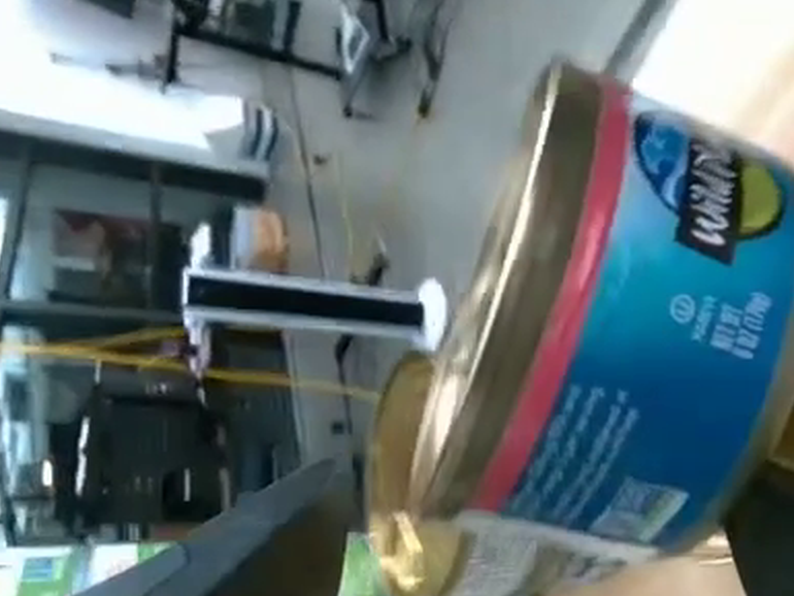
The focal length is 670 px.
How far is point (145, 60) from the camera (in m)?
3.908
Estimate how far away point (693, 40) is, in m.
0.208
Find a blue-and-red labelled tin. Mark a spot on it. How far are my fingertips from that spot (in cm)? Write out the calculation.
Where the fingertips would meet: pixel (547, 482), depth ≈ 10.9 cm
Blue-and-red labelled tin: pixel (671, 353), depth ≈ 8.0 cm
Ahead = object depth − fingertip depth = 8.0 − 10.9 = -2.9 cm
Right of the fingertips ≈ 1.2 cm
Down from the fingertips ≈ -2.0 cm
Distance = √(ahead² + right² + down²) = √((-2.9)² + 1.2² + (-2.0)²) = 3.7 cm
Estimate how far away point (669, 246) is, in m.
0.079
